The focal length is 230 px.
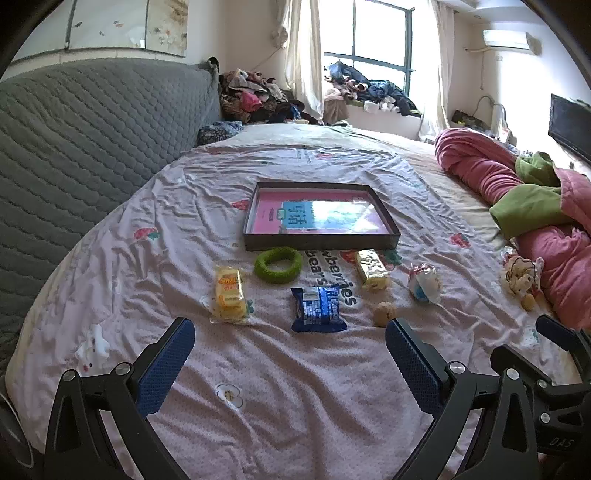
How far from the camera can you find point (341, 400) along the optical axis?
20.2cm

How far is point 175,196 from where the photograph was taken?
1.877 feet

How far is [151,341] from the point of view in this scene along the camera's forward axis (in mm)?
246

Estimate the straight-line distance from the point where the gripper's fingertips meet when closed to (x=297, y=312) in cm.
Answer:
17.6

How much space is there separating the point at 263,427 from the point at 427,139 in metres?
3.123

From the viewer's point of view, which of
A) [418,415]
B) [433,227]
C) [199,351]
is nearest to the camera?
[418,415]

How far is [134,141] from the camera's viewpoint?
25.12 inches

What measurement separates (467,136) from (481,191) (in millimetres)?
277

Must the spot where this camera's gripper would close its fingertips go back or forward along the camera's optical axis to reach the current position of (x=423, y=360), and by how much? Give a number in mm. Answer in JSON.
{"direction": "back", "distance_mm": 58}

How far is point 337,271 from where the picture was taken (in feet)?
1.241

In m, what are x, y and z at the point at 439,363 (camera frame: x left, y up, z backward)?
(-0.057, -0.042, -0.067)

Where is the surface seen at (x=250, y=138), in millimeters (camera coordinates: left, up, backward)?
(235, 653, -1166)

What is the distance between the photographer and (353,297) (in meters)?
0.326

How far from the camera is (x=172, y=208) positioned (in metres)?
0.524

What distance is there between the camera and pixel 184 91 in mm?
956

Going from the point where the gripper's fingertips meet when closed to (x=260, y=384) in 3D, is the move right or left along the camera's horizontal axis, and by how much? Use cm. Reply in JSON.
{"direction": "left", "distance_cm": 3.4}

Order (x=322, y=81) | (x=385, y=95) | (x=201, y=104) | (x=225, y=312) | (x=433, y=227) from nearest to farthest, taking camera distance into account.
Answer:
(x=225, y=312)
(x=433, y=227)
(x=201, y=104)
(x=322, y=81)
(x=385, y=95)

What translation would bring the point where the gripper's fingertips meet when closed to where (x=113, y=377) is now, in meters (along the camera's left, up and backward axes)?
(0.065, -0.011, 0.076)

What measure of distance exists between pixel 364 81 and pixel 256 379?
3.356 meters

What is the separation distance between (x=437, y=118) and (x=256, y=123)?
7.241 feet

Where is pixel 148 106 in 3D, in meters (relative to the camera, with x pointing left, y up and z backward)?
(0.613, 0.625, -0.678)

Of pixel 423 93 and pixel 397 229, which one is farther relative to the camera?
pixel 423 93

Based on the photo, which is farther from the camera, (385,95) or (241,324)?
(385,95)

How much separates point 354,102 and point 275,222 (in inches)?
105.69

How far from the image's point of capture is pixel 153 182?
0.631m

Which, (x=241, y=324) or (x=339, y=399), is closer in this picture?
(x=339, y=399)

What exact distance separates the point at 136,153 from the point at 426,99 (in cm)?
329.4
